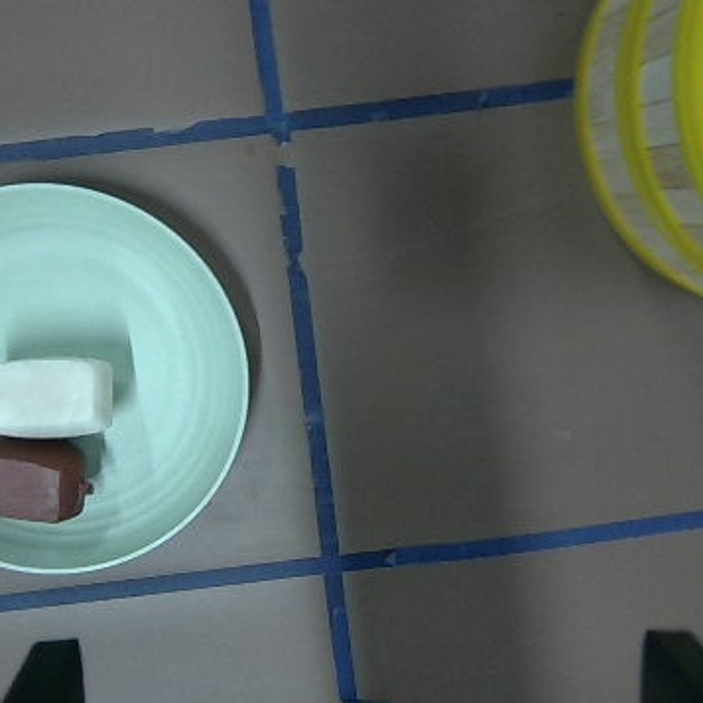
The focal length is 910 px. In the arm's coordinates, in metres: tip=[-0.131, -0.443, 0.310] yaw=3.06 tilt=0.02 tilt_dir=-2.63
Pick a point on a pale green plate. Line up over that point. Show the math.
Pale green plate: pixel (32, 270)
Spot straight below the gripper: (303, 379)
Gap right in the picture ≈ -0.139 m
Gap up in the picture ≈ 0.062 m
Picture right, in the arm's axes = (cos(yaw), sin(yaw)) = (cos(3.06), sin(3.06)) = (-0.997, 0.082)
Picture up, in the arm's axes = (-sin(yaw), cos(yaw)) = (-0.082, -0.997)
Move = gap right × picture right + gap up × picture up = -0.139 × (-0.997, 0.082) + 0.062 × (-0.082, -0.997) = (0.133, -0.073) m
Target = tip + move = (-0.131, -0.443) + (0.133, -0.073) = (0.002, -0.516) m
Length of the move = √(0.133² + (-0.073)²) = 0.152 m
Already lined up (within 0.02 m)? 0.152 ≥ 0.02, so no
